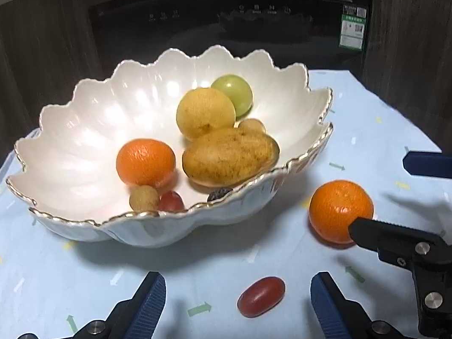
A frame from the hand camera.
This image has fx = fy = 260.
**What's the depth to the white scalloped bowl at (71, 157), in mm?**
221 millimeters

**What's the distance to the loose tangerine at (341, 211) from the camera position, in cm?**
15.5 centimeters

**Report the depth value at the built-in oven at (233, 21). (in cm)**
39.7 centimeters

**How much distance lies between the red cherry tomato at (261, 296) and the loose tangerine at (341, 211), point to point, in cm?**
7.1 centimeters

